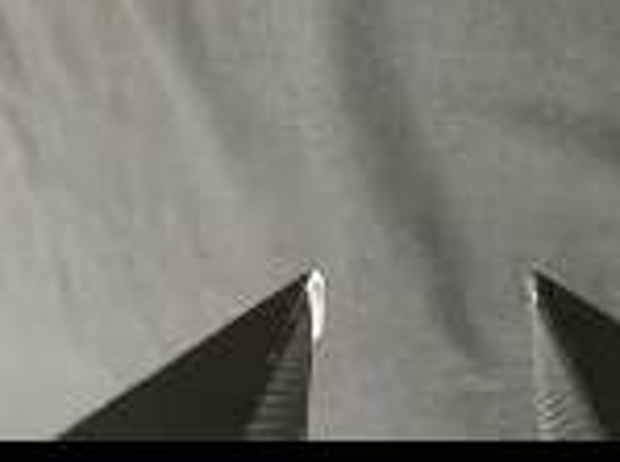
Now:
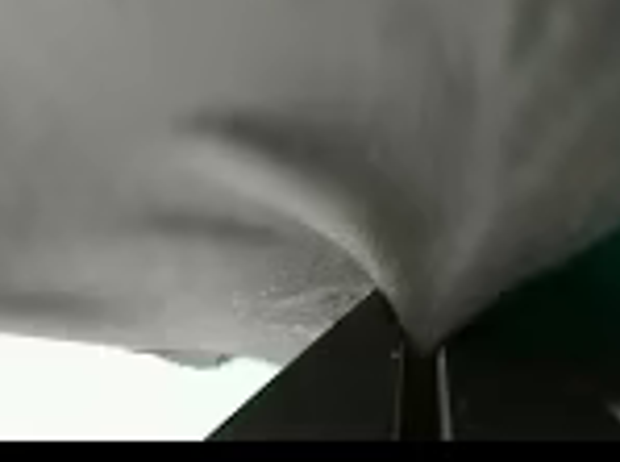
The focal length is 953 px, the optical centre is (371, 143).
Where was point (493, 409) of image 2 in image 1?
on the gripper
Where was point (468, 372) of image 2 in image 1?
on the gripper
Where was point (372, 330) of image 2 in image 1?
on the gripper
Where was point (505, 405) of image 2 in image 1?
on the gripper
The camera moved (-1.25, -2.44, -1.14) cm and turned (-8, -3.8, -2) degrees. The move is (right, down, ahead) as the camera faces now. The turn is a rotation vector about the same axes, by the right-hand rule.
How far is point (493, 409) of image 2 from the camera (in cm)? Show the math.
Same point in image 1: it moves with the camera, so can't triangulate
Depth ≈ 11.2 cm
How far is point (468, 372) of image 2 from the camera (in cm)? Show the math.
Same point in image 1: it moves with the camera, so can't triangulate
Depth ≈ 12.4 cm
